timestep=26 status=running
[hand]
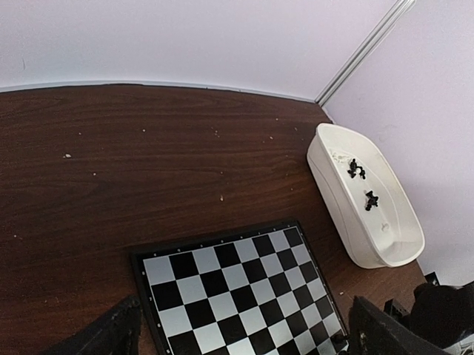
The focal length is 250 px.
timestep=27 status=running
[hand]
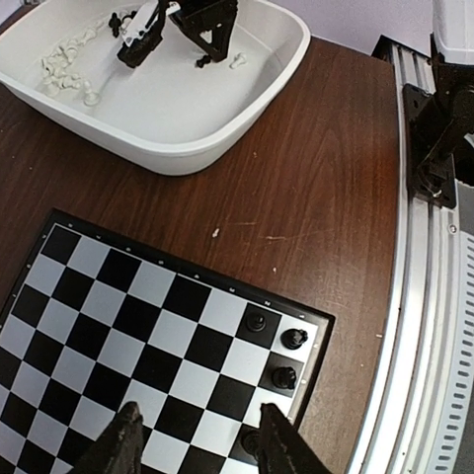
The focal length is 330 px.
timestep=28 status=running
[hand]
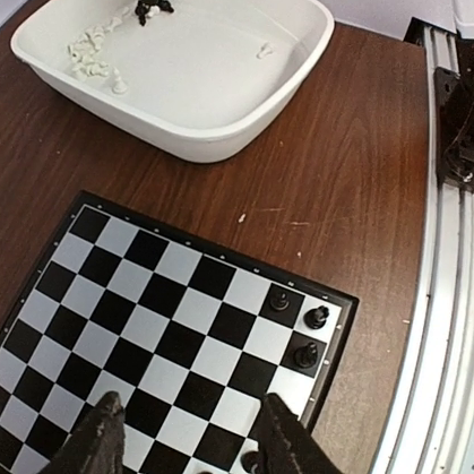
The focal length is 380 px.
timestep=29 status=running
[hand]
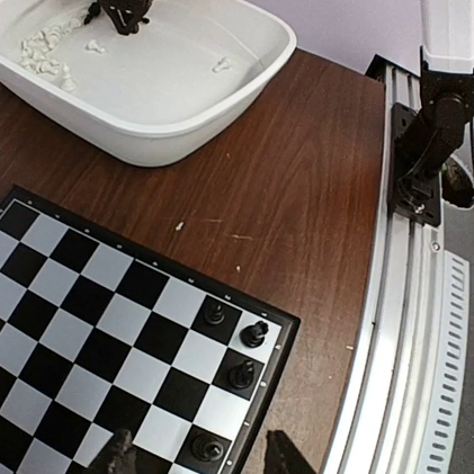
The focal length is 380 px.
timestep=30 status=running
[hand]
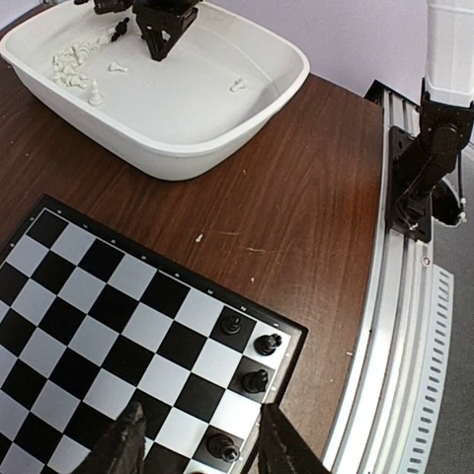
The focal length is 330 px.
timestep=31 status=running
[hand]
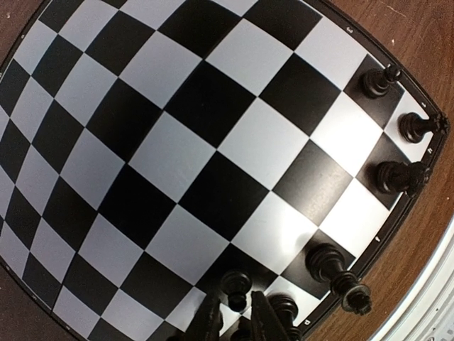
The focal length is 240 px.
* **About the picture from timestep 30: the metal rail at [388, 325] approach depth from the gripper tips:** 179 millimetres
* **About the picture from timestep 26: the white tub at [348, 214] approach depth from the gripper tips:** 309 millimetres
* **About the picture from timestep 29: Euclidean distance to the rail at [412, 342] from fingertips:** 292 millimetres
